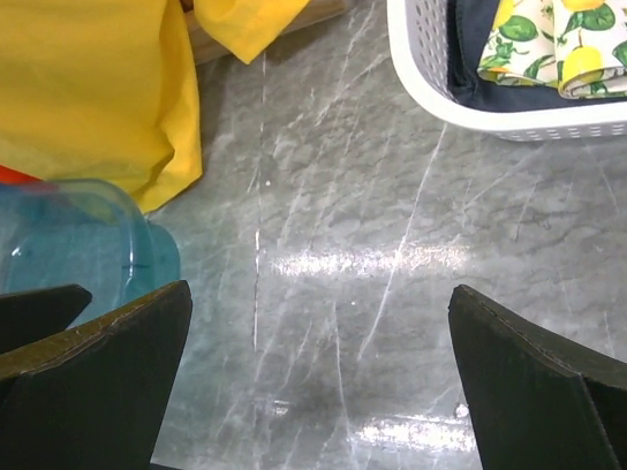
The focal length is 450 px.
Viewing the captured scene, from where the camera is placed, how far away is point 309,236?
380mm

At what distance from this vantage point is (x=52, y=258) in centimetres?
55.4

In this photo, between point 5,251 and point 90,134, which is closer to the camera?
point 90,134

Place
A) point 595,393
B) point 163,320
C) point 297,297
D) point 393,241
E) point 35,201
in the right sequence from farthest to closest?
point 35,201 > point 297,297 > point 393,241 > point 163,320 > point 595,393

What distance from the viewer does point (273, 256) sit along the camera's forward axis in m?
0.395

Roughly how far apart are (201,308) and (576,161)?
0.330 metres

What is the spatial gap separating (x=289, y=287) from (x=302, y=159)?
111 mm

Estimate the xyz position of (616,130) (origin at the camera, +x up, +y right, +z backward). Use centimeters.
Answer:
(6.1, 17.7, -25.7)

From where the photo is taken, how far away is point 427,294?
1.059 feet

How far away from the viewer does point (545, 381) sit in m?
0.080

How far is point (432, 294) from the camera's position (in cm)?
32.1

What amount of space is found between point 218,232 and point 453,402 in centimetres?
25.3

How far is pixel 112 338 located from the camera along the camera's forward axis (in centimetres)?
10.2

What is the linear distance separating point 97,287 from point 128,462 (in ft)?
1.441

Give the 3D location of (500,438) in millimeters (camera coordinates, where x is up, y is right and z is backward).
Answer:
(-47, 43, -102)

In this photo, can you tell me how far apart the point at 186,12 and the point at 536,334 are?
0.432 m

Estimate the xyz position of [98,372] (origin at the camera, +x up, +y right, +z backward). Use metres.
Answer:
(-0.029, -0.045, -0.096)

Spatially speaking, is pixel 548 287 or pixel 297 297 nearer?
pixel 548 287

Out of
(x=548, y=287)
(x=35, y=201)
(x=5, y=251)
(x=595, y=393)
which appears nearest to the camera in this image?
(x=595, y=393)

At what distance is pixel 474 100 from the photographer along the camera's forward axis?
0.974 feet

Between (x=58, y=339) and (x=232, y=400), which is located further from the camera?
(x=232, y=400)

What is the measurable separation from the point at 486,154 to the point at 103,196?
1.020 feet

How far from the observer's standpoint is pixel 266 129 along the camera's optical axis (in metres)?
0.423
